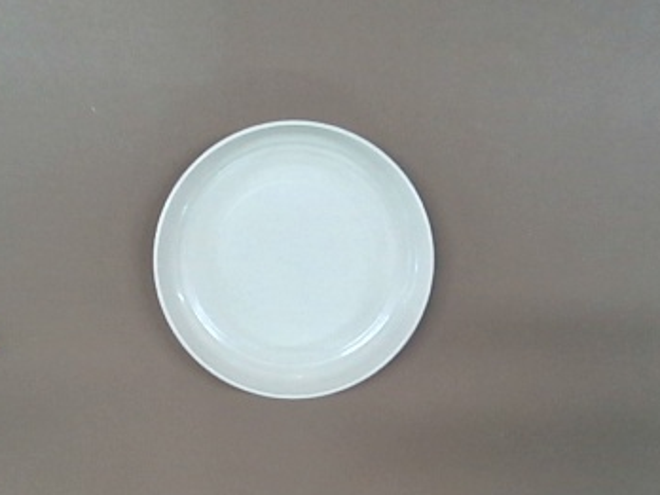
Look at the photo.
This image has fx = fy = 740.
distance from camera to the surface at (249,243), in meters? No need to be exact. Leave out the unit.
0.54
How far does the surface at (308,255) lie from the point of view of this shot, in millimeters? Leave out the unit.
542
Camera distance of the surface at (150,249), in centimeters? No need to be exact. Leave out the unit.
54
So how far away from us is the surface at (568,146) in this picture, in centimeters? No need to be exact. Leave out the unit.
55
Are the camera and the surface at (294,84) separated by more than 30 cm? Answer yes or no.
Yes
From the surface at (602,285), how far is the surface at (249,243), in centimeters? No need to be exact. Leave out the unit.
26
